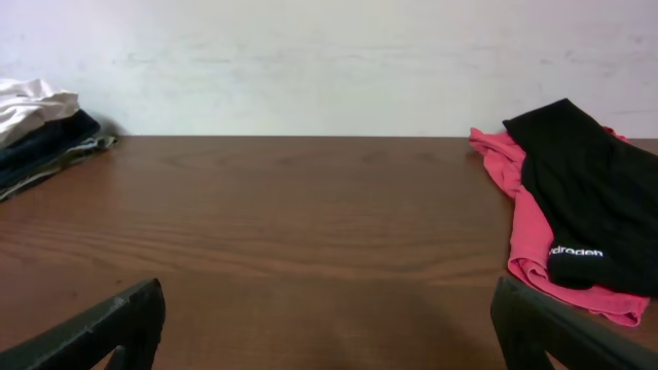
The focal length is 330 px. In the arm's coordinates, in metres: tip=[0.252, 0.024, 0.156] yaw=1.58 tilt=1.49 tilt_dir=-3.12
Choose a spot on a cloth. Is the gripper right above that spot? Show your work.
Cloth: at (620, 306)
Where the gripper would land: below the picture
Gap right in the picture ≈ 0.230 m
Gap up in the picture ≈ 0.124 m
Picture right, in the arm's axes = (cos(yaw), sin(yaw)) = (cos(1.58), sin(1.58)) = (-0.009, 1.000)
Picture up, in the arm's axes = (-sin(yaw), cos(yaw)) = (-1.000, -0.009)
Move = gap right × picture right + gap up × picture up = 0.230 × (-0.009, 1.000) + 0.124 × (-1.000, -0.009) = (-0.126, 0.229) m
Target = tip + move = (0.252, 0.024) + (-0.126, 0.229) = (0.126, 0.253) m
Distance to move = √((-0.126)² + 0.229²) = 0.261 m
Lined up (within 0.02 m)? 0.261 ≥ 0.02, so no
